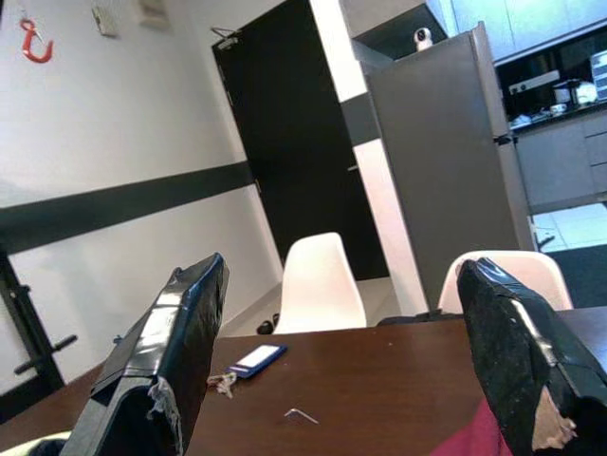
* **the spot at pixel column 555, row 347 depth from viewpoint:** 6.8cm
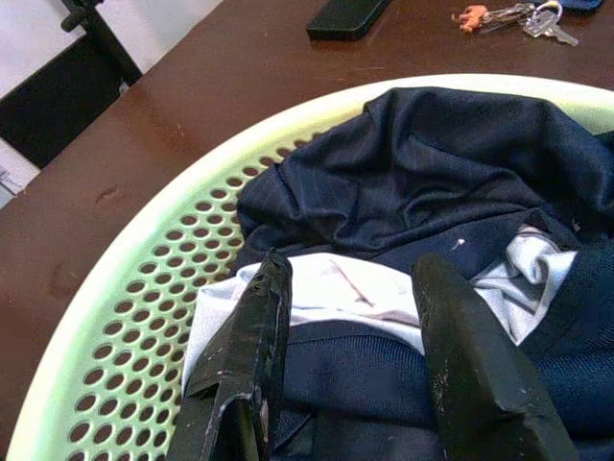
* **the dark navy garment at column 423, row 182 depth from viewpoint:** 19.4cm
